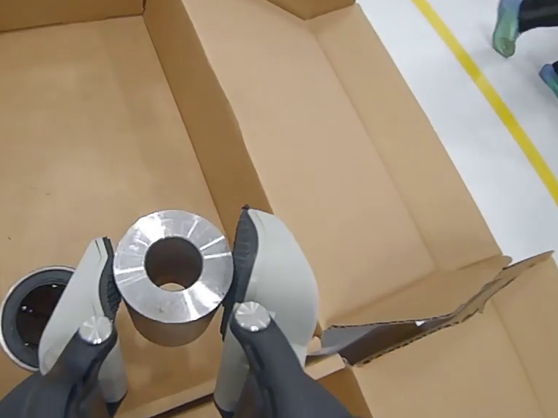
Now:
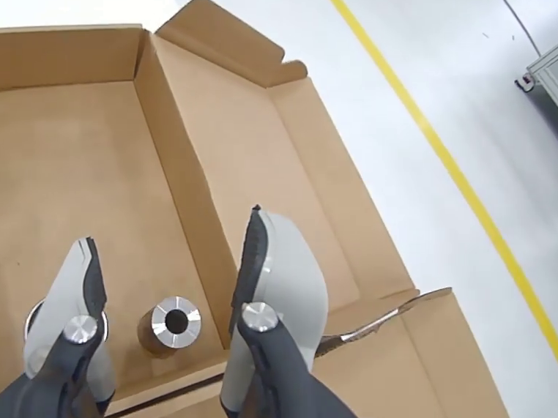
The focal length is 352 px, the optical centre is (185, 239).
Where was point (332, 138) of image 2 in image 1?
[388, 76]
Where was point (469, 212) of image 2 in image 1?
[531, 174]
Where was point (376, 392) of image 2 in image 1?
[466, 389]
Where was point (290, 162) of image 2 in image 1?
[338, 106]
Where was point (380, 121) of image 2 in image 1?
[427, 76]
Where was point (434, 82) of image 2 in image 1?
[487, 30]
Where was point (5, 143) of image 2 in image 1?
out of view
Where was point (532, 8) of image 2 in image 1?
out of view
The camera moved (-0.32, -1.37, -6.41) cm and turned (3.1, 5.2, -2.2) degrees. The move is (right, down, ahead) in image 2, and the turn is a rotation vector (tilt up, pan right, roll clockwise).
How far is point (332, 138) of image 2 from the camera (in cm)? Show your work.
Match in image 1: (388, 76)
Lens distortion: too large to triangulate
Depth ≈ 44.8 cm
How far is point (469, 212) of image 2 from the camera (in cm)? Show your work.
Match in image 1: (531, 174)
Lens distortion: too large to triangulate
Depth ≈ 138.3 cm
